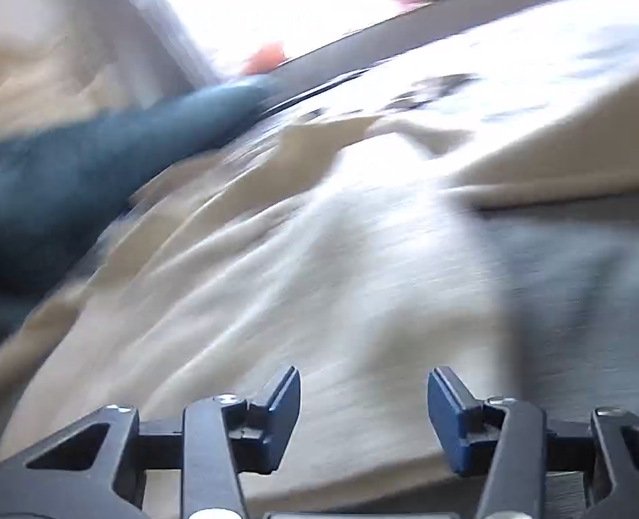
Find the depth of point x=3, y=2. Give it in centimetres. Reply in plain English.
The distance between the lens and point x=3, y=2 is 156.0 centimetres.
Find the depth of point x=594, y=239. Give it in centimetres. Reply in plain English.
The distance between the lens and point x=594, y=239 is 23.8 centimetres.
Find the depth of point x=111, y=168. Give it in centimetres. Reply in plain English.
The distance between the lens and point x=111, y=168 is 110.4 centimetres.
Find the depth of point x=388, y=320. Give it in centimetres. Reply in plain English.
The distance between the lens and point x=388, y=320 is 23.4 centimetres.
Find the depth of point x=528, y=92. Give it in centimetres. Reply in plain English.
The distance between the lens and point x=528, y=92 is 53.8 centimetres.
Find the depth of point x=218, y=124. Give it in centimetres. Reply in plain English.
The distance between the lens and point x=218, y=124 is 141.9 centimetres.
